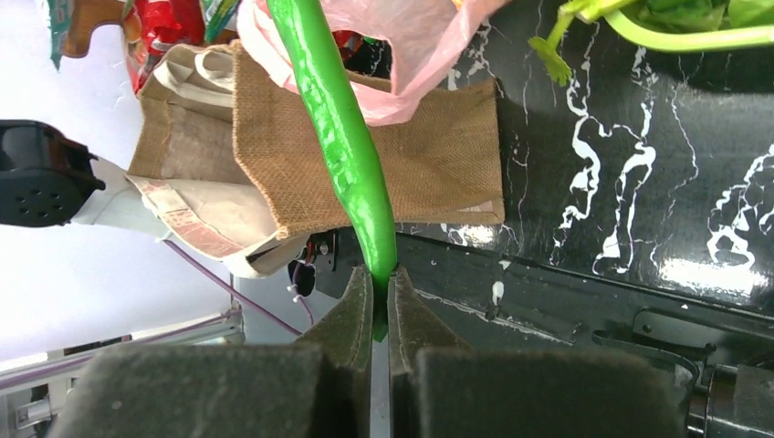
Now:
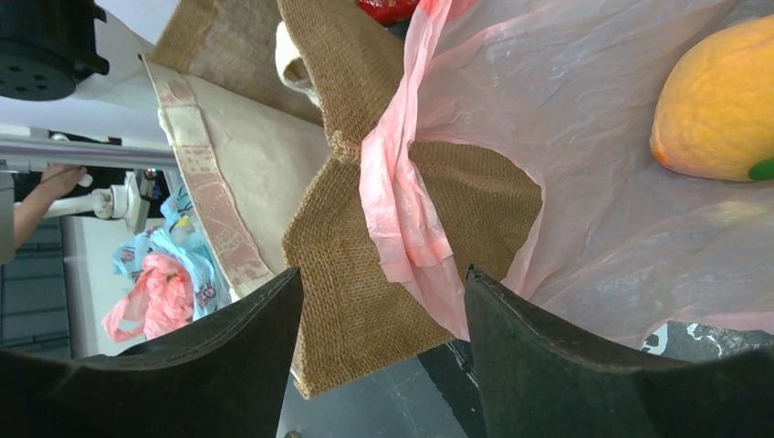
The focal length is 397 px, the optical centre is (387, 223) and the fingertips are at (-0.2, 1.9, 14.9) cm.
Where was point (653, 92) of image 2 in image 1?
out of view
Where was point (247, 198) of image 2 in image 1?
[228, 227]
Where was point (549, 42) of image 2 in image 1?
out of view
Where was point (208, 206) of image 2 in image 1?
[197, 239]
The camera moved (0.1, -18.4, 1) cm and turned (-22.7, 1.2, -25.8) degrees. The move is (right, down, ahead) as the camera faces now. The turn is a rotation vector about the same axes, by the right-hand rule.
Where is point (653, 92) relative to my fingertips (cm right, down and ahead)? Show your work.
In image 1: out of view, so can't triangulate
Depth by eye ~ 21.1 cm
Right of the camera ~ 14.3 cm
Down from the camera ~ -7.0 cm
Offset = (right, down, depth) - fingertips = (14.3, -7.0, 21.1) - (-0.2, 1.9, 14.9) = (14.5, -8.9, 6.2) cm
Between the fingers? no
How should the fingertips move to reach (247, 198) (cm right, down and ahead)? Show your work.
In image 1: (228, 227)
Lens distortion: small
Without the rotation = (228, 227) rotated by (22.7, -1.2, 25.8) degrees = (253, -18)
Shift in y = -18 - 198 = -216 px
Pixels from centre = -18 - 223 = -241 px
Depth = (focal length * move down - pixels from centre * move ahead) / shift = (397 * (-18.4) - (-241) * 1) / (-216) = (-7304.8 - (-241)) / (-216) = -7063.8 / (-216) = 32.7 cm
Right of the camera = (x - centre x) * depth / focal length = (247 - 387) * 32.7 / 397 = -11.5 cm
Down from the camera = (y - centre y) * depth / focal length = (198 - 223) * 32.7 / 397 = -2.1 cm
Offset = (right, down, depth) - fingertips = (-11.5, -2.1, 32.7) - (-0.2, 1.9, 14.9) = (-11.3, -4.0, 17.8) cm
Between the fingers? no
